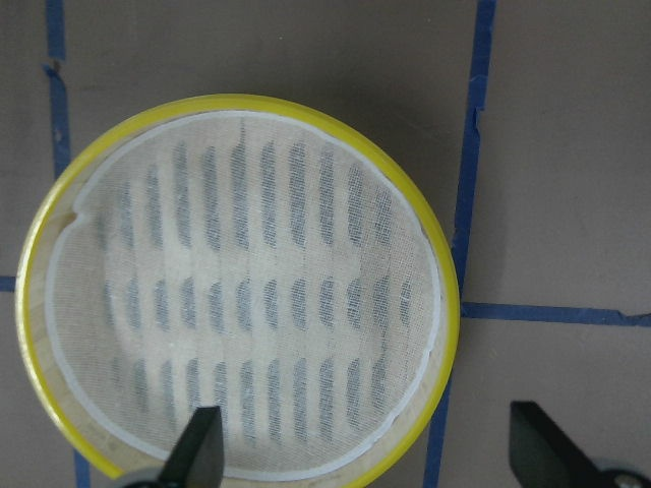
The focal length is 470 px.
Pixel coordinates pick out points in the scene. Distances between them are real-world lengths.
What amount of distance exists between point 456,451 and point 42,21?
14.37 inches

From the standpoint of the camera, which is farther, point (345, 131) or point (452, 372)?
point (452, 372)

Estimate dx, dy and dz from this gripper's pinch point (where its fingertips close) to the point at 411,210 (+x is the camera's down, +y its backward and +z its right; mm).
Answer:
(-75, -81, 30)

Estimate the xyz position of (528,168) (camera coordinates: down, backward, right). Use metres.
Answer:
(-0.042, -0.273, 0.114)

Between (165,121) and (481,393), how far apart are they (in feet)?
0.823

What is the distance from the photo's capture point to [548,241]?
0.927 feet

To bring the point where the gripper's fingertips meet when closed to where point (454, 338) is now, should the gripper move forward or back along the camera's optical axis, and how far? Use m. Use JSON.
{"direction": "forward", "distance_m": 0.080}

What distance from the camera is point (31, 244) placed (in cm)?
23.6

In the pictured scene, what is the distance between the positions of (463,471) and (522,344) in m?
0.098

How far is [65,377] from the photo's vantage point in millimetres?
258

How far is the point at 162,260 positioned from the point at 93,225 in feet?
0.136

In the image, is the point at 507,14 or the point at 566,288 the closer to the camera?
the point at 507,14

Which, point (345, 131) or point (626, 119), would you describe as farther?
point (626, 119)

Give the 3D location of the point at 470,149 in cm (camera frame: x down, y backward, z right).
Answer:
(-5.3, -27.2, 8.0)

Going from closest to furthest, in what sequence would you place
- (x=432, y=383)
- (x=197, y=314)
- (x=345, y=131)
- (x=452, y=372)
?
(x=345, y=131), (x=432, y=383), (x=197, y=314), (x=452, y=372)

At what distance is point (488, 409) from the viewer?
30.8cm

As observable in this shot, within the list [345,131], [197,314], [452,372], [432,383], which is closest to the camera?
[345,131]

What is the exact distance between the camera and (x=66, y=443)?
320 mm

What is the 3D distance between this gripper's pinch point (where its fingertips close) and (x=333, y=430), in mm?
139

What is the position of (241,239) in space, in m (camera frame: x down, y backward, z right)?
(-0.001, -0.267, -0.051)

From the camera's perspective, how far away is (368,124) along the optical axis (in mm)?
271

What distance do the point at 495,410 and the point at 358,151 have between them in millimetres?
200

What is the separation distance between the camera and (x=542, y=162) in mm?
272

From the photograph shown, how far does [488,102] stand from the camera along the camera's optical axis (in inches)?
10.48

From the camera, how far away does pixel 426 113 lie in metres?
0.268

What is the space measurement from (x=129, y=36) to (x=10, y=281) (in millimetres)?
171

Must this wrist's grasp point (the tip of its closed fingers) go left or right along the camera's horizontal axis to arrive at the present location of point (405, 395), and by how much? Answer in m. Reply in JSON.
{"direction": "right", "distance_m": 0.032}
